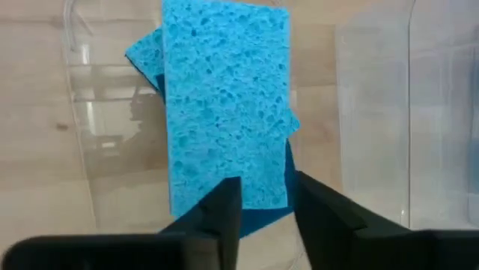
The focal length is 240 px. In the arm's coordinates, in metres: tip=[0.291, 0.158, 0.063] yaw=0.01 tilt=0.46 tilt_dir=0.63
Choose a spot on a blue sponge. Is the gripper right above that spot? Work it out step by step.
Blue sponge: pixel (224, 112)
Where the gripper would land: (263, 179)
Error right in the image ≈ -0.020 m
Error up in the image ≈ 0.030 m
Image right, in the arm's axes = (cos(yaw), sin(yaw)) = (cos(0.01), sin(0.01)) = (1.000, 0.010)
Image up, in the arm's axes = (-sin(yaw), cos(yaw)) = (-0.010, 1.000)
Move = error right × image right + error up × image up = -0.020 × (1.000, 0.010) + 0.030 × (-0.010, 1.000) = (-0.020, 0.030) m
New position = tip + move = (0.291, 0.158) + (-0.020, 0.030) = (0.271, 0.188) m
Length of the move = √((-0.020)² + 0.030²) = 0.036 m
Lined up (within 0.02 m)? 0.036 ≥ 0.02, so no
